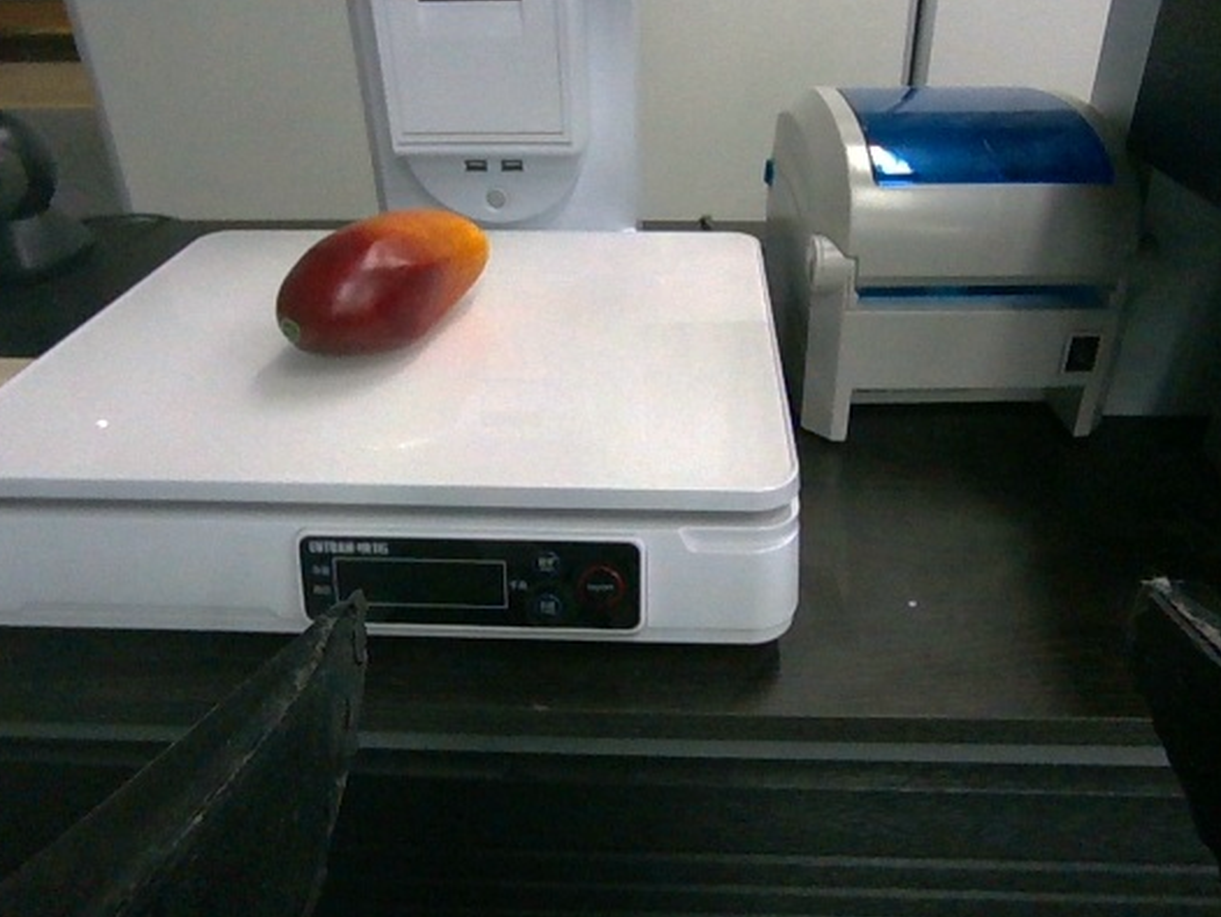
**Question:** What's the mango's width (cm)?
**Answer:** 6.2 centimeters.

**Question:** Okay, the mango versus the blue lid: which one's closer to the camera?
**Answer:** The mango.

